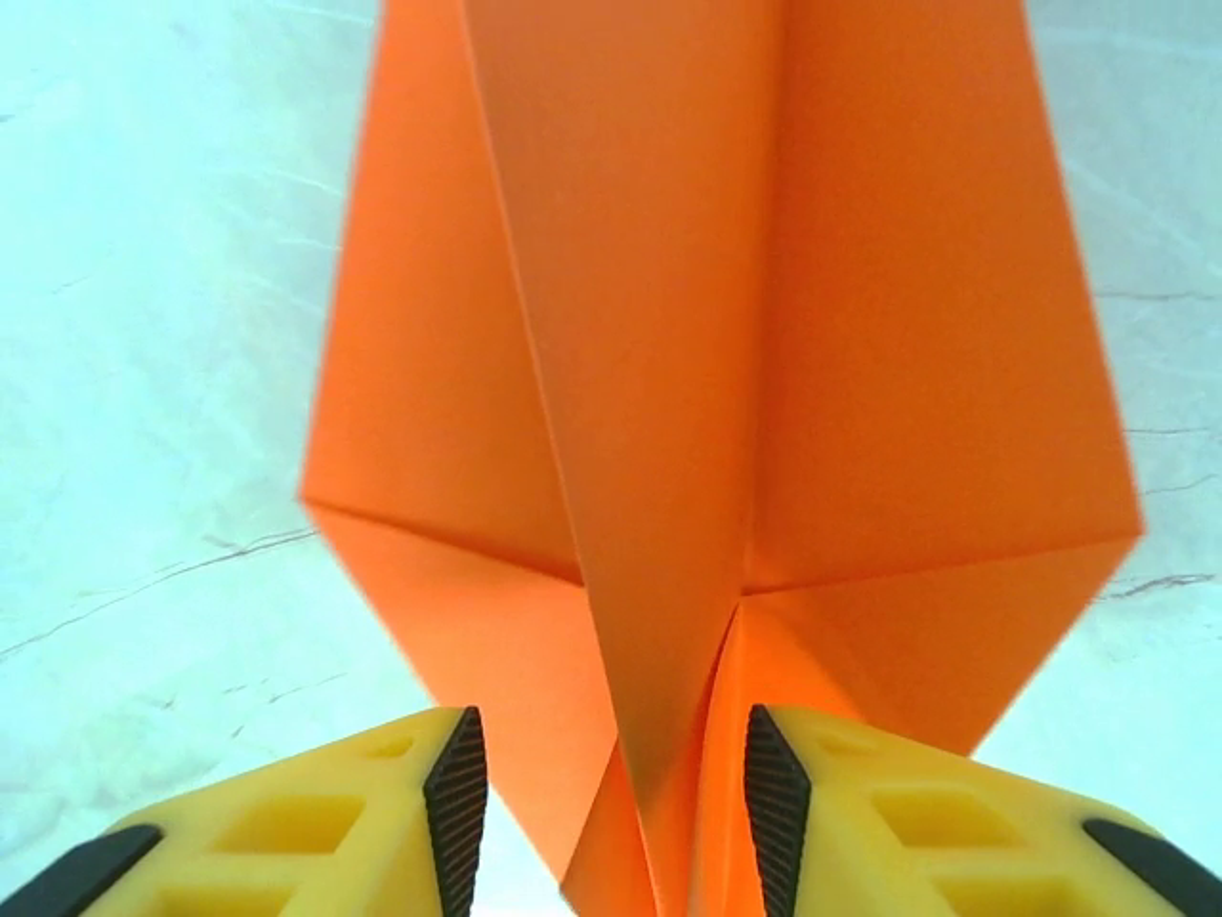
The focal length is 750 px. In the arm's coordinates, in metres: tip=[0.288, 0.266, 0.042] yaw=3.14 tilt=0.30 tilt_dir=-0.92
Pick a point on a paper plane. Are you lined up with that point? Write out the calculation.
Paper plane: at (764, 344)
Going straight down, the gripper lands at: (624, 710)
Error right in the picture: about 0.017 m
Error up in the picture: about 0.047 m
Picture right, in the arm's axes = (cos(yaw), sin(yaw)) = (cos(3.14), sin(3.14)) = (-1.000, 0.002)
Picture up, in the arm's axes = (-sin(yaw), cos(yaw)) = (-0.002, -1.000)
Move = error right * picture right + error up * picture up = 0.017 * (-1.000, 0.002) + 0.047 * (-0.002, -1.000) = (-0.017, -0.047) m
Goal = tip + move = (0.288, 0.266) + (-0.017, -0.047) = (0.271, 0.219) m
Distance to move = sqrt((-0.017)^2 + (-0.047)^2) = 0.050 m
Lined up (within 0.02 m)? 0.050 >= 0.02, so no
